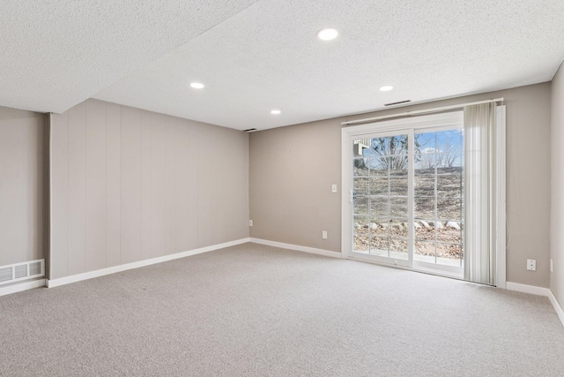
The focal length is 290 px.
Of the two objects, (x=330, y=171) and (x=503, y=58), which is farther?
(x=330, y=171)

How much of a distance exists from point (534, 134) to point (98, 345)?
4.54 m

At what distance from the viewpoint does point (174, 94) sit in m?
3.45

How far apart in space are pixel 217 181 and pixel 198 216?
74 centimetres

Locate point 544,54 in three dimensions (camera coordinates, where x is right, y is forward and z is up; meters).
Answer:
(2.18, 2.42, 1.12)

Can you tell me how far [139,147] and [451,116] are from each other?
14.0ft

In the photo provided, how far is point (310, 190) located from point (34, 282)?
12.9 feet

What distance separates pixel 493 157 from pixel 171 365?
12.4ft

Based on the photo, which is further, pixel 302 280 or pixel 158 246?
pixel 158 246

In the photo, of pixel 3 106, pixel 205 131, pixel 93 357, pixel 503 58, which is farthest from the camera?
pixel 205 131

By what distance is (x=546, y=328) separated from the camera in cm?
239

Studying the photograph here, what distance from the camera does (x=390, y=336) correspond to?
7.45ft

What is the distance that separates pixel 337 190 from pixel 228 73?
2.66 meters

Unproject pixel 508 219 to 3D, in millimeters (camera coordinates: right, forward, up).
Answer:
(2554, 3279, -348)

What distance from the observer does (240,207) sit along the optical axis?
583 centimetres

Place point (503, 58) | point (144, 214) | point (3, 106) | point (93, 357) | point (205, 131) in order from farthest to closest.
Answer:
point (205, 131) → point (144, 214) → point (3, 106) → point (503, 58) → point (93, 357)

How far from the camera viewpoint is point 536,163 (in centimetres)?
312

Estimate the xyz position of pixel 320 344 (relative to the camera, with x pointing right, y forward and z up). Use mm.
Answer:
(285, 2154, -1158)

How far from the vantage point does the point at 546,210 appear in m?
3.07

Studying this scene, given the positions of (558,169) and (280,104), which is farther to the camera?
(280,104)

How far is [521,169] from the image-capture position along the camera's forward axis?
320cm

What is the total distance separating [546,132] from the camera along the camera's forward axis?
10.1 ft

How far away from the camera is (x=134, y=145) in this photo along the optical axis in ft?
13.6
